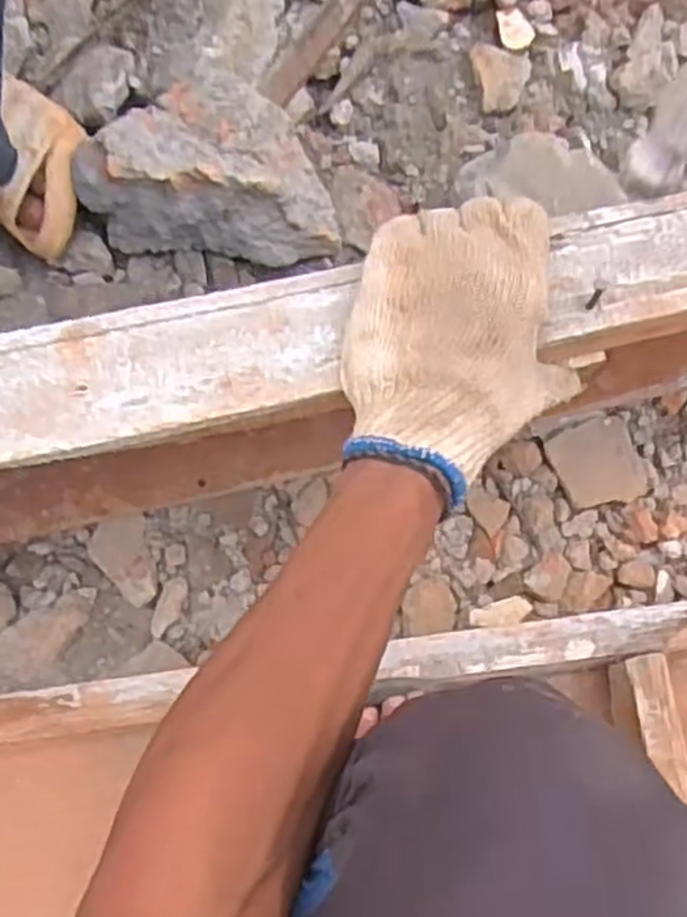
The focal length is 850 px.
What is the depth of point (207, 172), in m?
0.709
